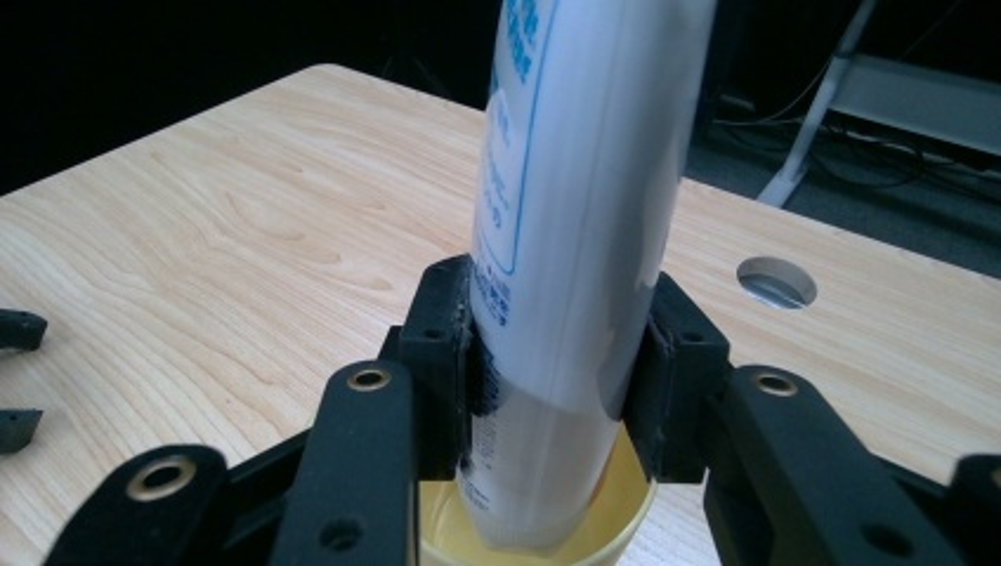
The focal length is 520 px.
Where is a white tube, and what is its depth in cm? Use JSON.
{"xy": [598, 60], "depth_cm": 5.6}
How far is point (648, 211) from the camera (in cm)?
6.6
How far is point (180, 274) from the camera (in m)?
0.351
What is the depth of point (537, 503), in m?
0.090
